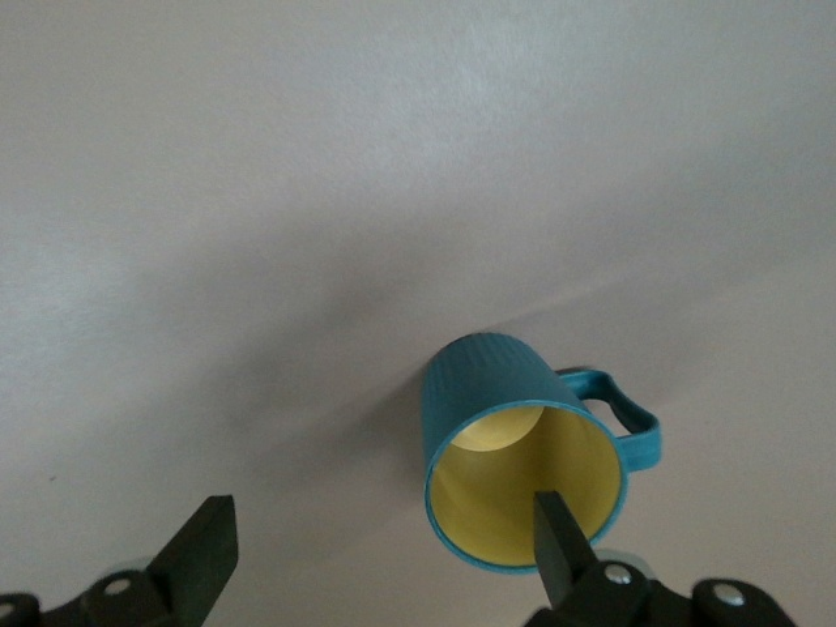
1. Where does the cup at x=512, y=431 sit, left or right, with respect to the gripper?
I'd say right.
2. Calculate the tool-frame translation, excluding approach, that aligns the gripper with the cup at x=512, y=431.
The gripper should go 67 millimetres right and 25 millimetres down.
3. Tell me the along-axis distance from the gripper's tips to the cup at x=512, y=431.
Something like 135 millimetres.
